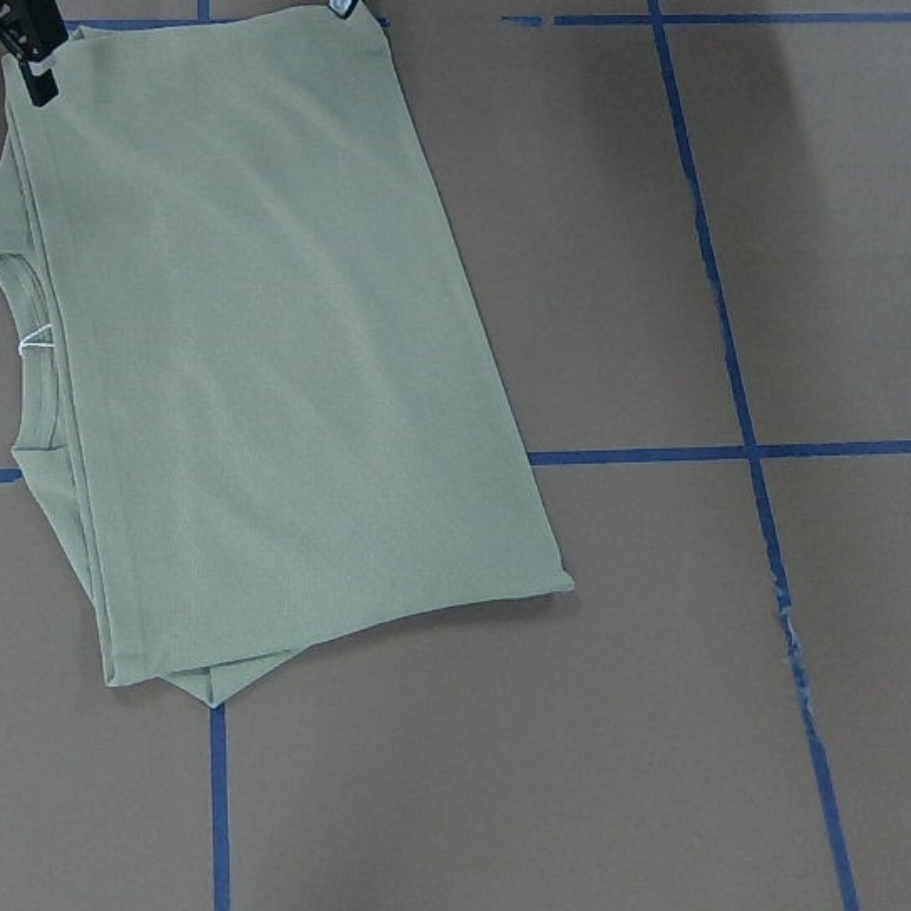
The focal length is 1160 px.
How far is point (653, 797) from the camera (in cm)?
75.3
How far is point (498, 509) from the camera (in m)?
0.818
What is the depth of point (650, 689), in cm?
78.2
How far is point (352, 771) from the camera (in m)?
0.752
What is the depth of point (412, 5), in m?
1.019
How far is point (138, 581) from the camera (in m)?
0.793
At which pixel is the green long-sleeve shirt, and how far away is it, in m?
(285, 424), 0.846 m
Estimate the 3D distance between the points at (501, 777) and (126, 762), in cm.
24.5
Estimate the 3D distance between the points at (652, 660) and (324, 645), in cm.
22.5
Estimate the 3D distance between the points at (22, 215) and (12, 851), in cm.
45.2
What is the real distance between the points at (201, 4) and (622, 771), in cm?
68.9
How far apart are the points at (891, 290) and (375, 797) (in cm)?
56.4
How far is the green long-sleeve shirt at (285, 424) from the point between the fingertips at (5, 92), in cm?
32.4
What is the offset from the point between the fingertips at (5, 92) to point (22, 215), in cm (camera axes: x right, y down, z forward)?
0.4, 8.8, 3.8
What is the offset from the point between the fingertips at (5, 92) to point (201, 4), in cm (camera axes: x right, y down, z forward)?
13.6, -10.5, 14.3
